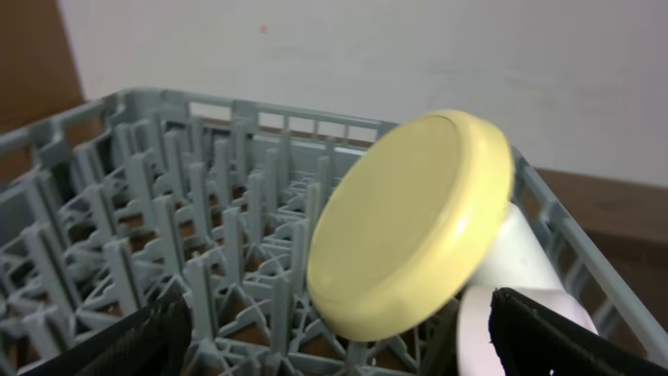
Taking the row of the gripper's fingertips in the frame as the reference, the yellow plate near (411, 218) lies above it.
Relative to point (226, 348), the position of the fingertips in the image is higher.
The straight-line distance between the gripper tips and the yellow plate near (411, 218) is 11.1 centimeters.
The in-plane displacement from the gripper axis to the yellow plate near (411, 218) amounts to 4.4 centimeters to the right and 3.0 centimeters down.
